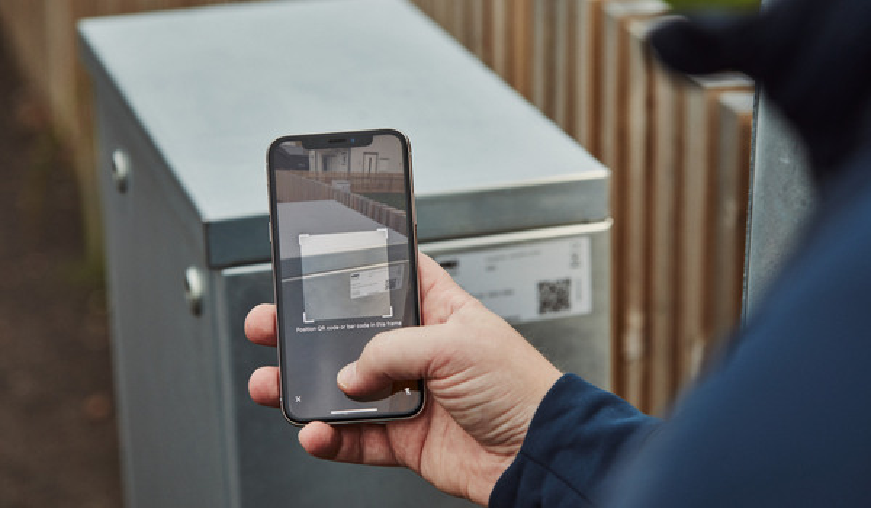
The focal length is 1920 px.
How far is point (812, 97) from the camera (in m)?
0.563
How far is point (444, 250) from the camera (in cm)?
101.4
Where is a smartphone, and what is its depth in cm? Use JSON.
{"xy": [340, 266], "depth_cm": 93.0}
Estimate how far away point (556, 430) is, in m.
0.858
